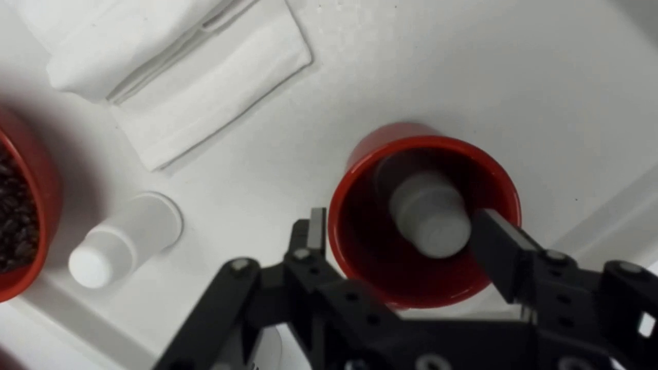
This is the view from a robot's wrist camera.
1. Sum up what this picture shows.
A black gripper is at a red cup with a whitish, round-ended object inside it, on a white surface.
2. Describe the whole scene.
A white tray-like surface holds a red cup with a pale, round-ended object inside, and black gripper fingers are on either side of the cup. To the left are a white bottle-like object lying down and part of a red container filled with small dark pieces. Folded white cloth or paper is at the top left.
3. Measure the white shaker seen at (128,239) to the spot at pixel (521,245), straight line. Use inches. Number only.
8
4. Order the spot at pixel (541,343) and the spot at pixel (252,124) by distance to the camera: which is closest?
spot at pixel (541,343)
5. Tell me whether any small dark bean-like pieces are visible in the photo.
Yes, there are small dark bean-like pieces at the left edge.
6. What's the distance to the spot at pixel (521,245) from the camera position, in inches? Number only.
5
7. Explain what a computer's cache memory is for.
Cache memory keeps frequently used data close to the processor so it can be reached quickly.
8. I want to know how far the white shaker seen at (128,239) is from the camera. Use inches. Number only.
9
